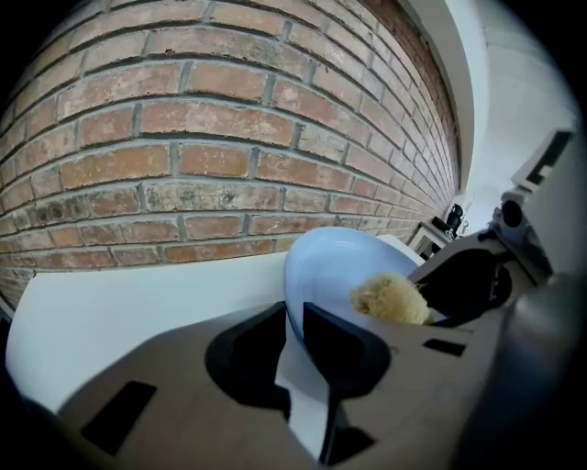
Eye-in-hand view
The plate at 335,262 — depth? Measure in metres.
0.184 metres
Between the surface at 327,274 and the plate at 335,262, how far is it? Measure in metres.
0.026 metres
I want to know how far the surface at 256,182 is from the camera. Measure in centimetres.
23.1 centimetres
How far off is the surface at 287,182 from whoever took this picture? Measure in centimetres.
25.7 centimetres
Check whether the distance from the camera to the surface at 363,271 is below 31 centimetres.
yes
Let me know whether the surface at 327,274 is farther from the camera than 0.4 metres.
no
